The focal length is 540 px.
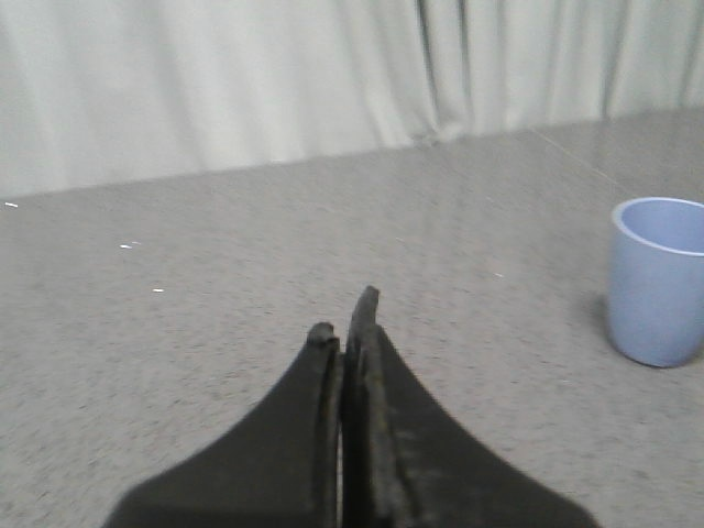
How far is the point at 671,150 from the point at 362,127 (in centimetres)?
41.8

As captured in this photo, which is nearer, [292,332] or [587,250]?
[292,332]

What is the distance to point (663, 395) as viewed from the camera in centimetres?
37.1

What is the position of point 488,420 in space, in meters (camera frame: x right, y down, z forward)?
(0.090, 0.120, 0.360)

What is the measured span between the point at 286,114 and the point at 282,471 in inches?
27.84

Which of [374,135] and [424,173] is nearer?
[424,173]

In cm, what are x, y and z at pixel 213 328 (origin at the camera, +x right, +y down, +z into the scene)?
(-11.9, 7.6, 46.2)

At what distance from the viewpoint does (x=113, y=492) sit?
1.083 ft

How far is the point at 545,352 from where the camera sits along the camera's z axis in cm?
41.3

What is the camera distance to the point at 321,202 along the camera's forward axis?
0.66m

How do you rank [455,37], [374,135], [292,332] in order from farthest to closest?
[374,135], [455,37], [292,332]

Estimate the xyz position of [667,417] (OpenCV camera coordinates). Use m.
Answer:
(0.205, 0.116, 0.354)

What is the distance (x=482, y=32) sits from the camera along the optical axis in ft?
2.43

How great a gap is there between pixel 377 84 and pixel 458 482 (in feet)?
2.35

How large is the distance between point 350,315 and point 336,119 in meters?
0.37

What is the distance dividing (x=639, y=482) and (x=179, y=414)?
29.6 cm

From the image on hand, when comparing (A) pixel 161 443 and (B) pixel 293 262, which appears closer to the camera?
(A) pixel 161 443

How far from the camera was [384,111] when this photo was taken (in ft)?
2.50

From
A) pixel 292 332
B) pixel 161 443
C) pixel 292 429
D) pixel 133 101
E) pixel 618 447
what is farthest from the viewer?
pixel 133 101

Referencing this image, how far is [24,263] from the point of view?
1.881ft

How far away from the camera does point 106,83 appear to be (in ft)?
2.17

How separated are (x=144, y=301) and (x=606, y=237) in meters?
0.46

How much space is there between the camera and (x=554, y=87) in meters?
0.81
